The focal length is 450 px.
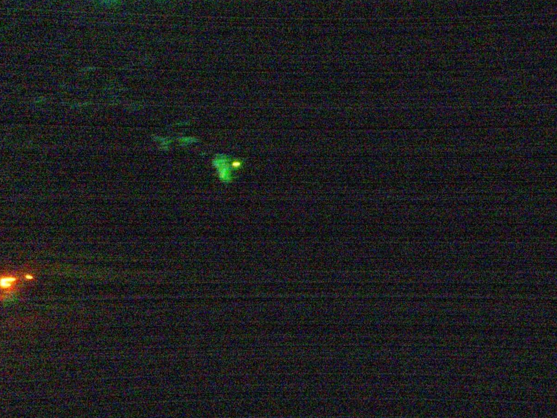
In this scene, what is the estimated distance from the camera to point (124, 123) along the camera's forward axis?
1345 cm

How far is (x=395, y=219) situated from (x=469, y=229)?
1.70 m

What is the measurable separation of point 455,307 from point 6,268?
24.9ft

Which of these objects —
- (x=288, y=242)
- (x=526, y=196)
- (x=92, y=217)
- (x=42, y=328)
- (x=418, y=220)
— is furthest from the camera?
(x=92, y=217)

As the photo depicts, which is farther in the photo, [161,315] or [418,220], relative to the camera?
[418,220]

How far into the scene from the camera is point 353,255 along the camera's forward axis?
11498 mm

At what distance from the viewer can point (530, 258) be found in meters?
7.92

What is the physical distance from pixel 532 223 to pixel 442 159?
2520 millimetres

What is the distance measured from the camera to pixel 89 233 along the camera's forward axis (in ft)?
56.8

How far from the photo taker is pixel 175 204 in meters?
26.8

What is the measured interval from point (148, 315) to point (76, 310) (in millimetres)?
1611

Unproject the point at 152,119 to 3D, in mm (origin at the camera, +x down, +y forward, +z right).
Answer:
(-2512, 14011, -3677)

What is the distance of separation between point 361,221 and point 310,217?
5.61 ft

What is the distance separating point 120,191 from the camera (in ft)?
59.6

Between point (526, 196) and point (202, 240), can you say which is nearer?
point (526, 196)

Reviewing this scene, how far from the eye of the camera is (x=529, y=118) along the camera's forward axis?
27.7 ft

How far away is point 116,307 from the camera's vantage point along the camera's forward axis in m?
9.19

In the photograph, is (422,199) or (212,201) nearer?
(422,199)

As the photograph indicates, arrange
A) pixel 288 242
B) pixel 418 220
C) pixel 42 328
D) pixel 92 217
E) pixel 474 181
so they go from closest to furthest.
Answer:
pixel 42 328
pixel 474 181
pixel 418 220
pixel 288 242
pixel 92 217

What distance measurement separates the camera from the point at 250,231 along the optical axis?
13.0 meters

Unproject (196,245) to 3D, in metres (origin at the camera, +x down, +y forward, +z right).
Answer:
(1.17, 15.23, -2.64)

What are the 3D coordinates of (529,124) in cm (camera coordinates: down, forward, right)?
(-156, 818, 478)

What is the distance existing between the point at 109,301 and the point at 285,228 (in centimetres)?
481
